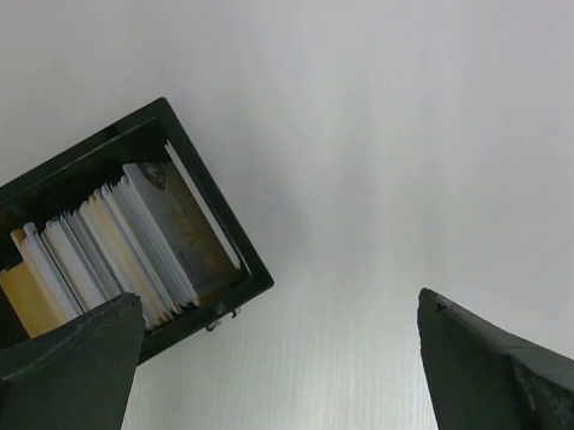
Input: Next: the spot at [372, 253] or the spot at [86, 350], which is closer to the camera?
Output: spot at [86, 350]
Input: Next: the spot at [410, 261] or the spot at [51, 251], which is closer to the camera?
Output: spot at [51, 251]
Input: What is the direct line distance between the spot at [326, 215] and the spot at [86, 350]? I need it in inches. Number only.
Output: 9.4
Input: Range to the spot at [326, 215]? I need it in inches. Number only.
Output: 13.0
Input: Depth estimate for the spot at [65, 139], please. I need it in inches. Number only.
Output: 13.0
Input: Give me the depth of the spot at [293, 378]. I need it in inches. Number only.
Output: 12.3
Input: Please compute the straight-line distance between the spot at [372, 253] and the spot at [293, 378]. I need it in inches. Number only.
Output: 4.0
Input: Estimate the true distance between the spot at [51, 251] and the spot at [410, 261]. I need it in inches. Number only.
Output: 9.1
